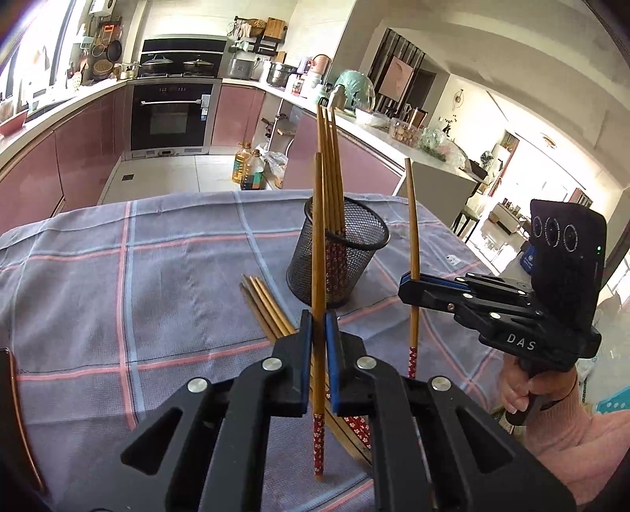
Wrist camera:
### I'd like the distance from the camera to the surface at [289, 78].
62.5 in, roughly.

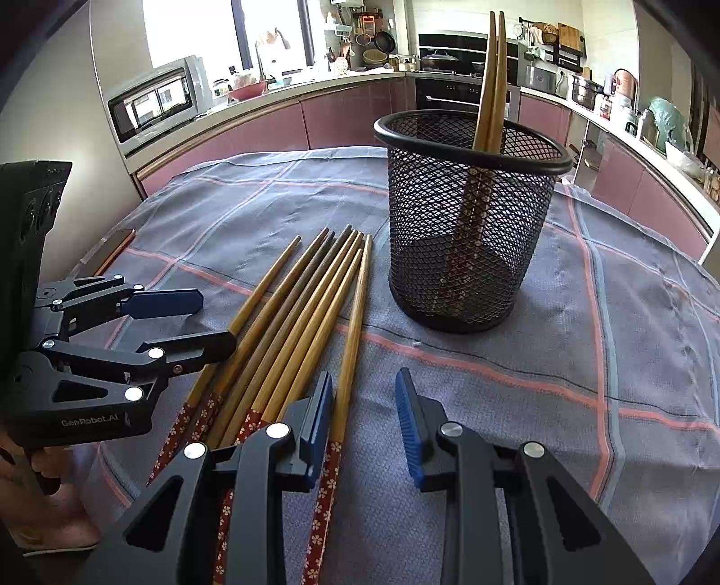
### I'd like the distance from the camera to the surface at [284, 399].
4.9 in, roughly.

